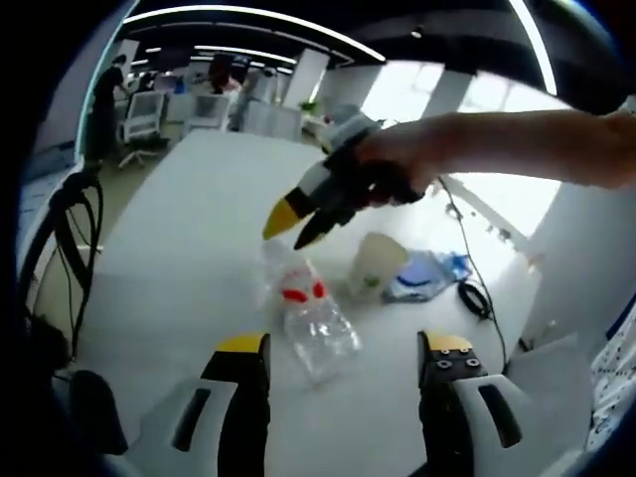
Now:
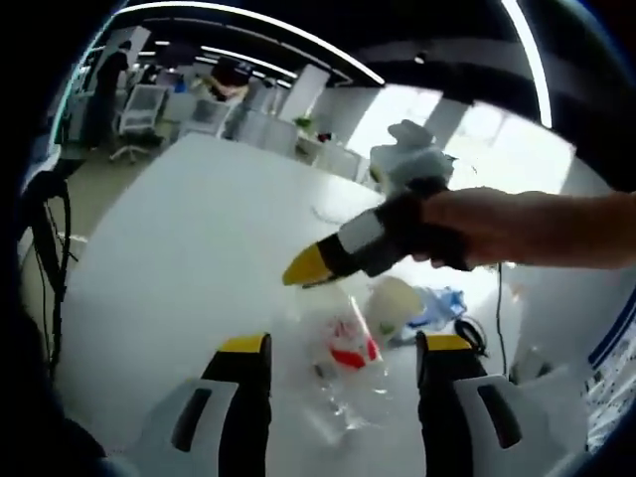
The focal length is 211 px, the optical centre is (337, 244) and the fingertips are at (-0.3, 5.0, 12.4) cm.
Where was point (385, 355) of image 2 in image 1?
[376, 311]
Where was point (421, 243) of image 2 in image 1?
[367, 182]
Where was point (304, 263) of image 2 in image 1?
[278, 217]
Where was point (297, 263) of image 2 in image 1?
[272, 219]
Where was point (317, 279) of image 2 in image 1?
[291, 229]
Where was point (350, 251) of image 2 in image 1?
[309, 196]
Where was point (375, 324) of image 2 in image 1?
[360, 279]
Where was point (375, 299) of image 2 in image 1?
[360, 256]
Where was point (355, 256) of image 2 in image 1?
[315, 200]
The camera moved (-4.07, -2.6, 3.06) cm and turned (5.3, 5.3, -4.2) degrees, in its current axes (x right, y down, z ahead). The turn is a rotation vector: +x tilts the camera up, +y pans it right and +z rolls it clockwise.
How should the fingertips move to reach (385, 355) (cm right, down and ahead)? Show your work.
Match in image 1: (376, 311)
Lens distortion: too large to triangulate
Depth by eye ~ 25.3 cm
Right of the camera ~ 6.4 cm
Down from the camera ~ 14.9 cm
Offset = (right, down, depth) - fingertips = (6.4, 14.9, 25.3) - (-0.3, 5.0, 12.4) = (6.7, 9.9, 12.9) cm
Between the fingers? no
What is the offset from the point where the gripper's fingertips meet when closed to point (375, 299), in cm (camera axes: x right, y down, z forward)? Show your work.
Match in image 1: (360, 256)
Lens distortion: small
Without the rotation = (360, 256) rotated by (-5.3, -5.3, 4.2) degrees = (339, 277)
Disparity in x = 339 - 375 = -36 px
Pixels from centre = 339 - 337 = 2 px
Depth = (focal length * move right - pixels from centre * move ahead) / disparity = (211 * (-4.07) - 2 * 3.06) / (-36) = (-858.77 - 6.12) / (-36) = -864.89 / (-36) = 24.0 cm
Right of the camera ~ 4.4 cm
Down from the camera ~ 6.4 cm
Offset = (right, down, depth) - fingertips = (4.4, 6.4, 24.0) - (-0.3, 5.0, 12.4) = (4.7, 1.4, 11.6) cm
Between the fingers? no
